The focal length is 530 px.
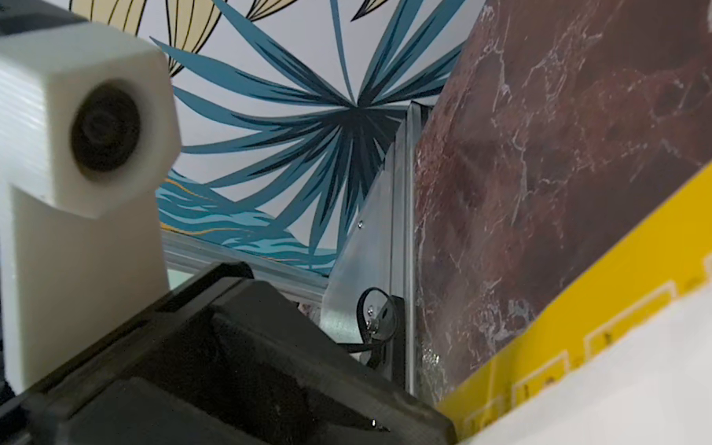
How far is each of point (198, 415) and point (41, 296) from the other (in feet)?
0.166

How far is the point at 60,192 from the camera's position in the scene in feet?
0.400

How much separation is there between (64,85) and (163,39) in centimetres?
44.2

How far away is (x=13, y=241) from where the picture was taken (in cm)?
13.0

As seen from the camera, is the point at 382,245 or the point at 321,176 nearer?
the point at 382,245

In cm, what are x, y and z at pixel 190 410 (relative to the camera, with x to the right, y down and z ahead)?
(-3.9, 4.2, 12.5)

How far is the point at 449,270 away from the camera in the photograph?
1.100 feet

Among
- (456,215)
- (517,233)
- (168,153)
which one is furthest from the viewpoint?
(456,215)

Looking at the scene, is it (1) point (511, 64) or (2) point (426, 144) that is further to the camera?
(2) point (426, 144)

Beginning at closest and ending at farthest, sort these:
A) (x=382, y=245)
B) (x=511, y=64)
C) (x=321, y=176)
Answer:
(x=511, y=64)
(x=382, y=245)
(x=321, y=176)

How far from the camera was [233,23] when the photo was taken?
0.508 m

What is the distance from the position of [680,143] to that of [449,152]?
23.1 centimetres

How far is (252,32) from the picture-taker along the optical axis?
512 mm

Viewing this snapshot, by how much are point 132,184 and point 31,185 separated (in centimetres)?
2.3

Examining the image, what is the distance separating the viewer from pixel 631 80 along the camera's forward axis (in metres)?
0.207

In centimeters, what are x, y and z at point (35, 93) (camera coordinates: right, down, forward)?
(-6.2, -2.2, 11.3)

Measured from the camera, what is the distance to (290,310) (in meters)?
0.160

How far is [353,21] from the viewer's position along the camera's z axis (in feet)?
1.626

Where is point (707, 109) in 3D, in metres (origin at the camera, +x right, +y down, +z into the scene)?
(0.110, -0.032, 0.164)

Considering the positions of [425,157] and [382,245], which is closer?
[425,157]

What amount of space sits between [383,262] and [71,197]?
377mm

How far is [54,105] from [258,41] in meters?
0.421

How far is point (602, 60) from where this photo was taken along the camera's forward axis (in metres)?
0.231
